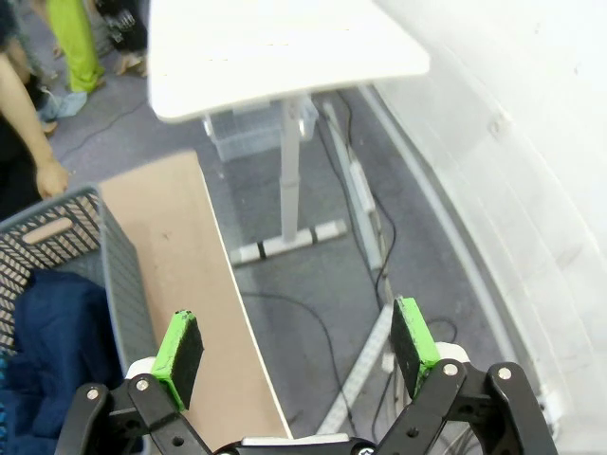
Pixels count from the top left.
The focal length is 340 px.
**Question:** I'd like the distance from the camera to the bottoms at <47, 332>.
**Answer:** Around 30.0 cm.

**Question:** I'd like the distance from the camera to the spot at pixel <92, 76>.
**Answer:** Around 178.0 cm.

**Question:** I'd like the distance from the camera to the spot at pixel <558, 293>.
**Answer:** Around 95.8 cm.

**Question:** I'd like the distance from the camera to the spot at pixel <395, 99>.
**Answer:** Around 170.3 cm.

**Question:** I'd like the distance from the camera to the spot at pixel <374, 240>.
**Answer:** Around 144.7 cm.

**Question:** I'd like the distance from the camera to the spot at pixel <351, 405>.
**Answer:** Around 115.0 cm.

